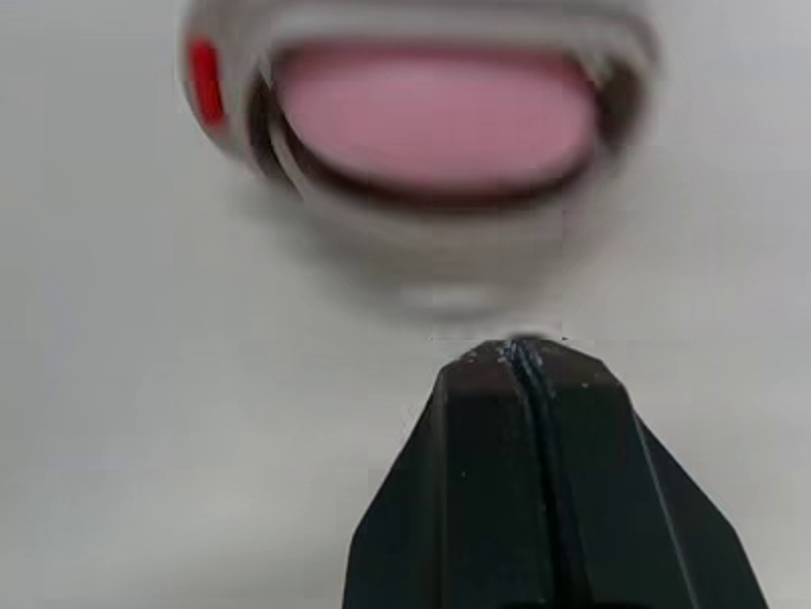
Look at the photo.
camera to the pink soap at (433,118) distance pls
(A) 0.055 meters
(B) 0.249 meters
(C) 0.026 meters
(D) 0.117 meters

(D) 0.117 meters

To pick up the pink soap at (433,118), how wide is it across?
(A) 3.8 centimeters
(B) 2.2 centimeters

(B) 2.2 centimeters

